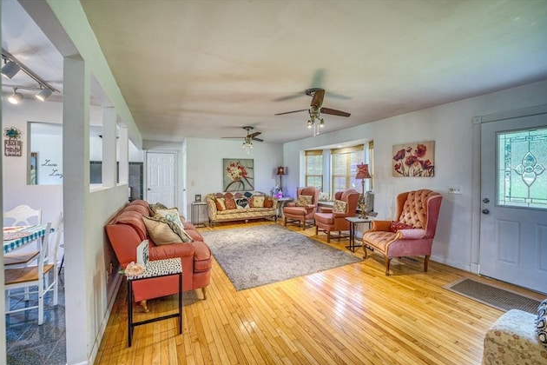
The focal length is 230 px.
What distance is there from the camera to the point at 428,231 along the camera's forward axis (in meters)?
3.20

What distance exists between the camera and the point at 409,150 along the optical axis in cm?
399

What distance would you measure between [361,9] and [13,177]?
15.4 feet

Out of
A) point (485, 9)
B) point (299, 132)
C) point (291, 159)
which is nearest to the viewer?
point (485, 9)

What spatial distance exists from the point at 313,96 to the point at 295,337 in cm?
267

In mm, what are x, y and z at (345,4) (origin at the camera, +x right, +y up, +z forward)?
(446, 1103, 1458)

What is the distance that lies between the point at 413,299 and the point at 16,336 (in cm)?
373

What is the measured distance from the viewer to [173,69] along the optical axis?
7.73 ft

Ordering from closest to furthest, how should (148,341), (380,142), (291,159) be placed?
(148,341), (380,142), (291,159)

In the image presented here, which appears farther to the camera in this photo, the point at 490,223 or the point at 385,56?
the point at 490,223

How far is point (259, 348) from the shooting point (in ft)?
6.03

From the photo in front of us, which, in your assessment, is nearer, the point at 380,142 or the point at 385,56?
the point at 385,56

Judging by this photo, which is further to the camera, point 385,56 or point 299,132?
point 299,132

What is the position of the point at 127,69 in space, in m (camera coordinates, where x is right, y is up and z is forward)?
(-1.45, 1.12, 2.32)

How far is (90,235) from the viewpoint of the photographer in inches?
68.5

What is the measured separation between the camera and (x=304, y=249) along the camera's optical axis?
4177 mm

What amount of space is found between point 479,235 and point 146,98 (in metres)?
4.91

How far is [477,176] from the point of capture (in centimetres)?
318

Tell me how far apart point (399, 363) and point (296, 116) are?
3.58m

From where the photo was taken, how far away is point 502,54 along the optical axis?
208 centimetres

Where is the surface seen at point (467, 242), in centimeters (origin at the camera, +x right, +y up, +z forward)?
(274, -84, 329)

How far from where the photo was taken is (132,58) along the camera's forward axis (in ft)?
6.98

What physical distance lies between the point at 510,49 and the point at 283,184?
6148 mm
